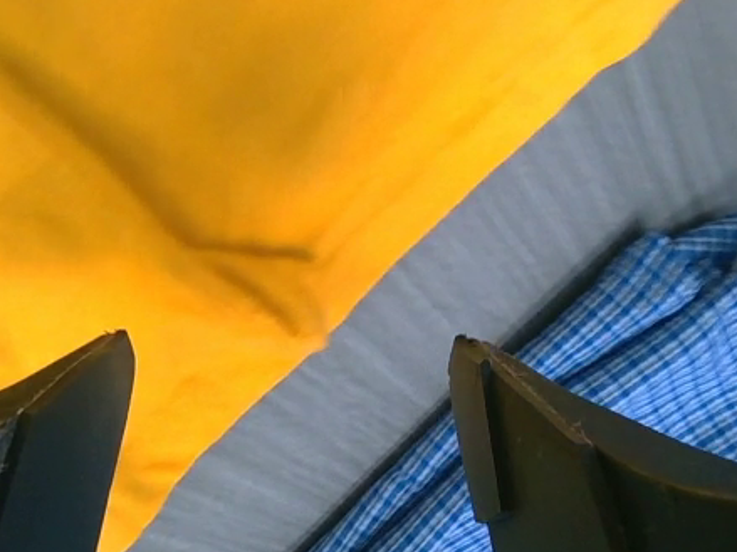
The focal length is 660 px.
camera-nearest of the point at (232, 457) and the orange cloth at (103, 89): orange cloth at (103, 89)
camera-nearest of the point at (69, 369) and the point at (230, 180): point at (69, 369)
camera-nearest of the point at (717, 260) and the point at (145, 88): point at (145, 88)
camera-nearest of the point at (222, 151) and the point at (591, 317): point at (222, 151)
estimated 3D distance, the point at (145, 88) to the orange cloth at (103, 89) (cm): 1
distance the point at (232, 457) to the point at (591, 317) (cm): 15
